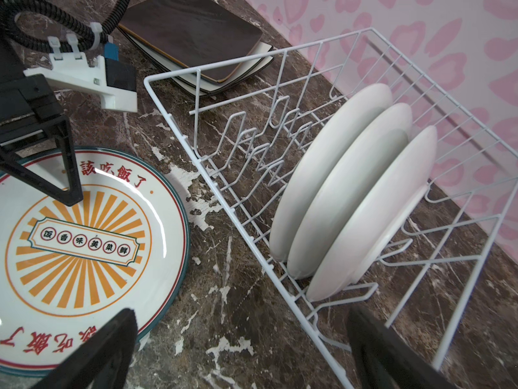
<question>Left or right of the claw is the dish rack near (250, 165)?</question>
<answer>Right for the dish rack near (250, 165).</answer>
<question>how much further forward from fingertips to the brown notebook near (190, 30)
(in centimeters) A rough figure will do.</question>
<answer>Approximately 41 centimeters.</answer>
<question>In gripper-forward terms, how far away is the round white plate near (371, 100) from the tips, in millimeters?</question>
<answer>Around 121 millimeters forward.</answer>
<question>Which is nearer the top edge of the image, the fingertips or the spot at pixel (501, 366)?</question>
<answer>The fingertips are closer to the top edge than the spot at pixel (501, 366).</answer>
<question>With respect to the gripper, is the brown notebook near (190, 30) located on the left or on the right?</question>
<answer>Looks like left.</answer>
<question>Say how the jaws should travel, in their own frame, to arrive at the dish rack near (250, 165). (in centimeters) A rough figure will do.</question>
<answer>The hand-frame displacement from the fingertips to the dish rack near (250, 165) is 2 centimeters right, 3 centimeters down and 26 centimeters forward.</answer>
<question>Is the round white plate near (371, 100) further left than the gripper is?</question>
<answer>no</answer>
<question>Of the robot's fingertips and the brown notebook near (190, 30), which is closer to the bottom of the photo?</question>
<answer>The robot's fingertips are closer to the bottom edge than the brown notebook near (190, 30).</answer>
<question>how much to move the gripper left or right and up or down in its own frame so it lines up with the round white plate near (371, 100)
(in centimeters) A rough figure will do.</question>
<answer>The gripper should go 10 centimeters right and 7 centimeters up.</answer>
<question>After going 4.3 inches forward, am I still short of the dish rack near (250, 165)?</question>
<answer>yes</answer>
